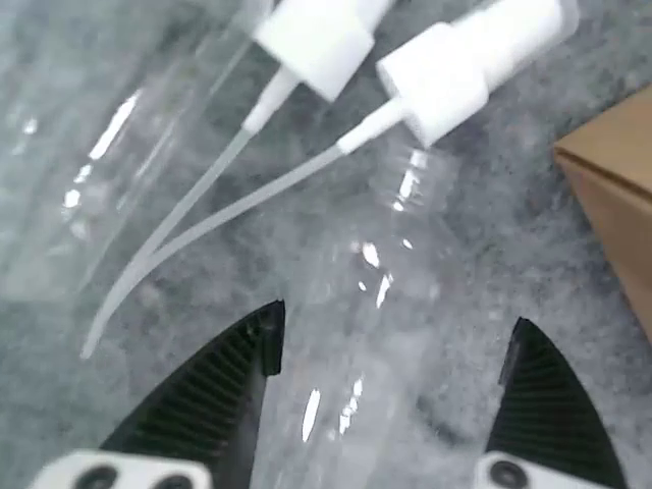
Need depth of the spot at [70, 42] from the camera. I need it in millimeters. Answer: 133 mm
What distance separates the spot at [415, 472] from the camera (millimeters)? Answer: 193 mm
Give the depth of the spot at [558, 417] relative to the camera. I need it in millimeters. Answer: 87 mm
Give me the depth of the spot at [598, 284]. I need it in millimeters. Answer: 157 mm
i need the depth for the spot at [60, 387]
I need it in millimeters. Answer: 180 mm
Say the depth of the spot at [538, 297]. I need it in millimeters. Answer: 160 mm
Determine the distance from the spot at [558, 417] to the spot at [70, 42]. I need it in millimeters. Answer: 155 mm
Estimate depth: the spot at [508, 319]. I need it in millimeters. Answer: 164 mm
